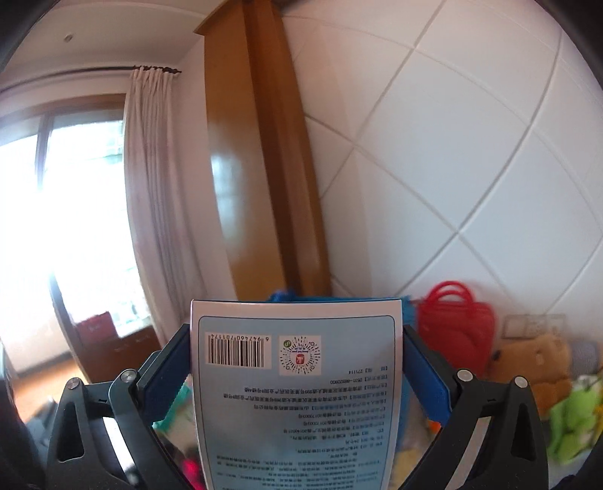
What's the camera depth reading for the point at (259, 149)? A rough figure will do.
70 centimetres
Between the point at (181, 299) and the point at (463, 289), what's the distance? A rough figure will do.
145 centimetres
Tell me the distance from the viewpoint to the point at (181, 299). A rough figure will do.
133 centimetres
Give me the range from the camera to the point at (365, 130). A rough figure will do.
63 centimetres
